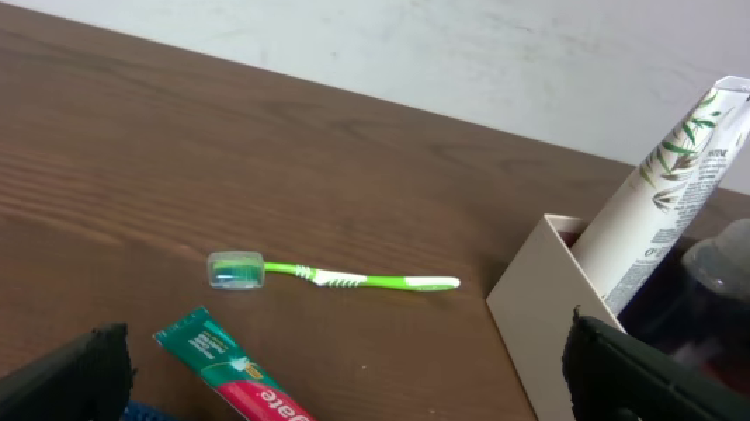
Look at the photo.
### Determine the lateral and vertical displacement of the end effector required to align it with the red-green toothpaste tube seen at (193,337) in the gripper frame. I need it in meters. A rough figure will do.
Left by 0.08 m, down by 0.12 m.

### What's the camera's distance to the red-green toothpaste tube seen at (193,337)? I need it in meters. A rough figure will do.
0.26 m.

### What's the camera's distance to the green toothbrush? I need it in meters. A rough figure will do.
0.31 m.

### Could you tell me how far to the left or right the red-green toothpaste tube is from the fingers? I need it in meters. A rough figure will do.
Left by 0.08 m.

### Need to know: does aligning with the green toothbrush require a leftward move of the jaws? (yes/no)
Yes.

